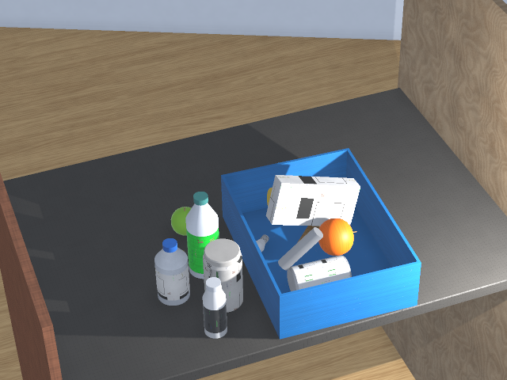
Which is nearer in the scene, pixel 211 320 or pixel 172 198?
pixel 211 320

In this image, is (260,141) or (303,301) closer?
(303,301)

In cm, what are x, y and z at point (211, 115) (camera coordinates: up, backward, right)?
(27.7, -452.9, -15.6)

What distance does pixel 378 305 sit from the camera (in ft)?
8.09

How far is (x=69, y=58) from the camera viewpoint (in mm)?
4848

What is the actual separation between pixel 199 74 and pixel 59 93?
0.55 meters

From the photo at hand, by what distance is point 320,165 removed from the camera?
107.09 inches

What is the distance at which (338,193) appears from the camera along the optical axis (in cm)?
254.1

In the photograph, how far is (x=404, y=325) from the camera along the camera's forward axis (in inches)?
137.37

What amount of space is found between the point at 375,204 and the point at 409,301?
239 millimetres

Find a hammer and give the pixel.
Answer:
(301, 246)

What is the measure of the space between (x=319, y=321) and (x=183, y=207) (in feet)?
1.43

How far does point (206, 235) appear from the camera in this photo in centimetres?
249.8

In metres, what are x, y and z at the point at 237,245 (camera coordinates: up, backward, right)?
(-0.113, -2.439, -0.033)

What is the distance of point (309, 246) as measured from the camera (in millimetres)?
2469

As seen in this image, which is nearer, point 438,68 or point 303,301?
point 303,301

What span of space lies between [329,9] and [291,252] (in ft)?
8.28

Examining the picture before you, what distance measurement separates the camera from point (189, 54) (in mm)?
4857

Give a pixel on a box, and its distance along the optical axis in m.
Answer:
(311, 199), 2.526 m
